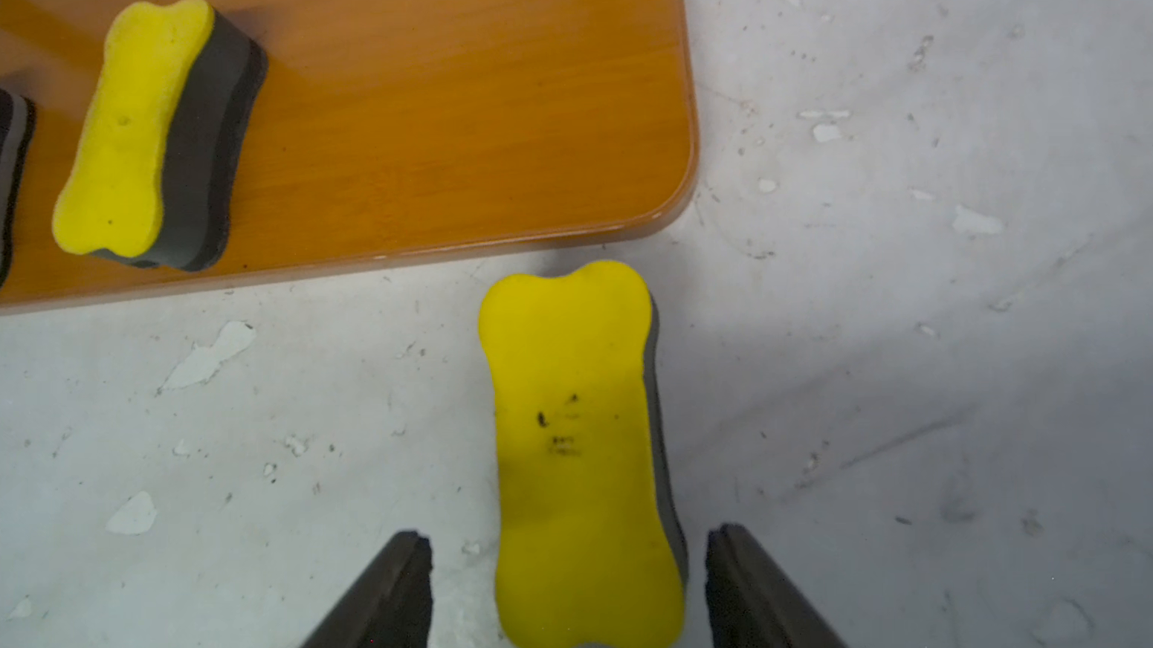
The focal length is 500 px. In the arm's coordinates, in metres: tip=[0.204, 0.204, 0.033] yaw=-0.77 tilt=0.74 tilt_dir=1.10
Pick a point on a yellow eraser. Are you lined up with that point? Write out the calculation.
Yellow eraser: pixel (576, 452)
Where the gripper would land if it went straight down: (570, 552)
Offset right in the picture ~ 0.002 m
Offset up in the picture ~ 0.017 m
Picture right, in the arm's axes = (cos(yaw), sin(yaw)) = (cos(-0.77), sin(-0.77)) = (0.718, -0.696)
Picture up, in the arm's axes = (-sin(yaw), cos(yaw)) = (0.696, 0.718)
Move = offset right * picture right + offset up * picture up = 0.002 * (0.718, -0.696) + 0.017 * (0.696, 0.718) = (0.013, 0.011) m
Target = tip + move = (0.204, 0.204) + (0.013, 0.011) = (0.217, 0.215) m
Distance to move = sqrt(0.013**2 + 0.011**2) = 0.017 m
Lined up (within 0.02 m)? 0.017 < 0.02, so yes
